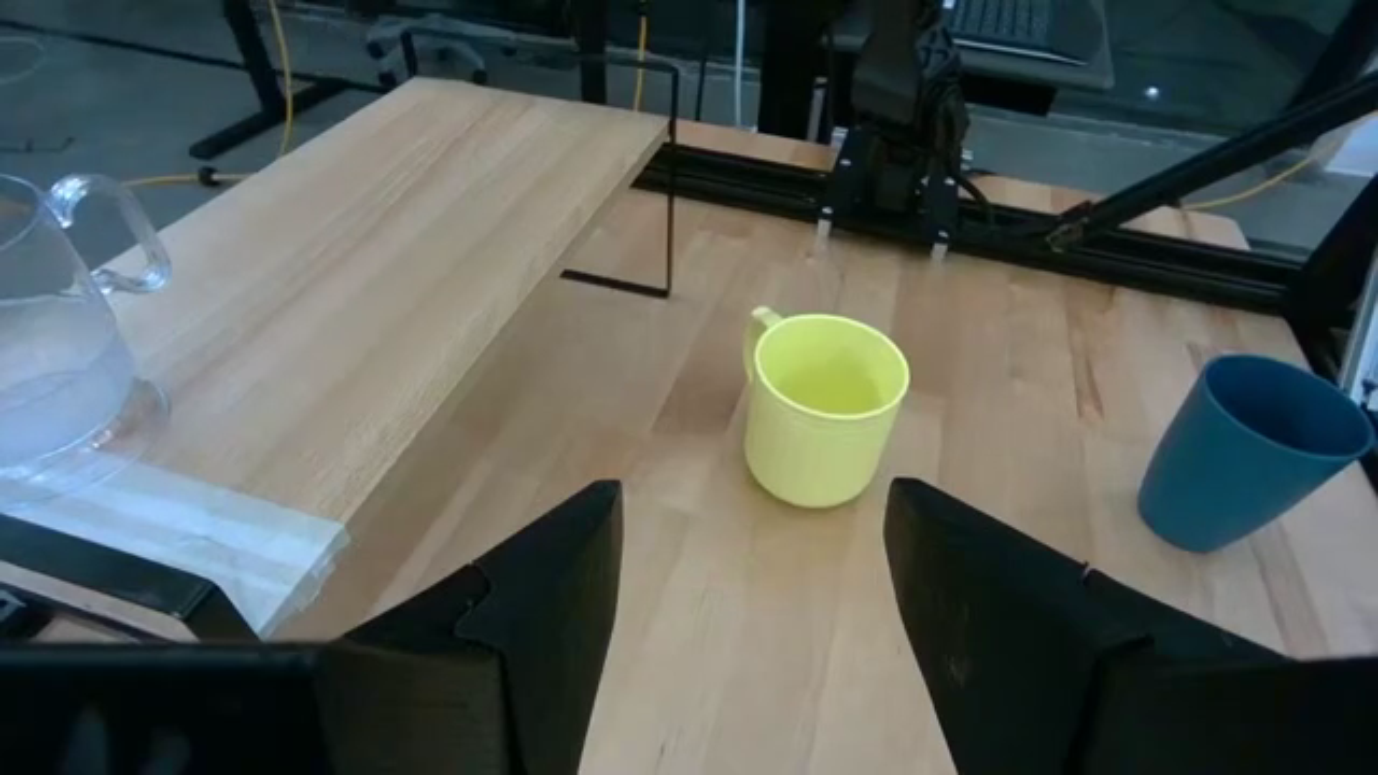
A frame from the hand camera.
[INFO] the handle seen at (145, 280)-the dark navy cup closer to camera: The handle
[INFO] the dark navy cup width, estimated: 7.8cm
